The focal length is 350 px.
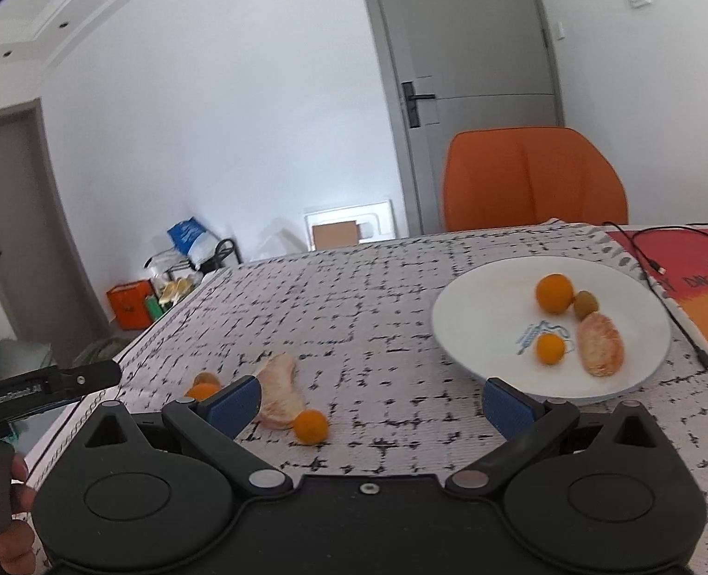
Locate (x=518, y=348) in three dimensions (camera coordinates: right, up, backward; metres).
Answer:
(0.135, -0.050, -0.259)

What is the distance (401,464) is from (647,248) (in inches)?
18.63

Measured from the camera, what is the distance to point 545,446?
61 mm

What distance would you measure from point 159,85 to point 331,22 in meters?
1.10

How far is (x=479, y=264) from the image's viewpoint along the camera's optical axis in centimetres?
41.1

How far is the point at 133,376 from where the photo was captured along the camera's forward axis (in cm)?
34.3

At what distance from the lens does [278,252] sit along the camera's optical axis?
1.73 meters

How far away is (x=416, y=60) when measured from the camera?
1.38m

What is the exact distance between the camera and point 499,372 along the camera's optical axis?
0.24m

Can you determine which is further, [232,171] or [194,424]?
[232,171]

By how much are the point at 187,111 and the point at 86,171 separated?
1.05 meters

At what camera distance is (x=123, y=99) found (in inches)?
64.66

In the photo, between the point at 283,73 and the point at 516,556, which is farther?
the point at 283,73

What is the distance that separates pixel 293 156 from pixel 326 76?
45.9cm

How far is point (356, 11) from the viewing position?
1.30m

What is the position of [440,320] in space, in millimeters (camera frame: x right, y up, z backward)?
(69, -26, -270)

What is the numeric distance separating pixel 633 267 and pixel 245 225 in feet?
6.29

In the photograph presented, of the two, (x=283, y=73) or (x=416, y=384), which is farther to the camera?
(x=283, y=73)

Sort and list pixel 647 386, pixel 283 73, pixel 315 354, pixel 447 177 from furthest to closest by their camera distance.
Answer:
pixel 283 73, pixel 447 177, pixel 315 354, pixel 647 386

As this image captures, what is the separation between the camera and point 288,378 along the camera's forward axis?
285mm

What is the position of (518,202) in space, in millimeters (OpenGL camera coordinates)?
(380, 200, -726)

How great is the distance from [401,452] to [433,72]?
1.68 metres

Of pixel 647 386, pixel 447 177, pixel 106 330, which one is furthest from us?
pixel 106 330
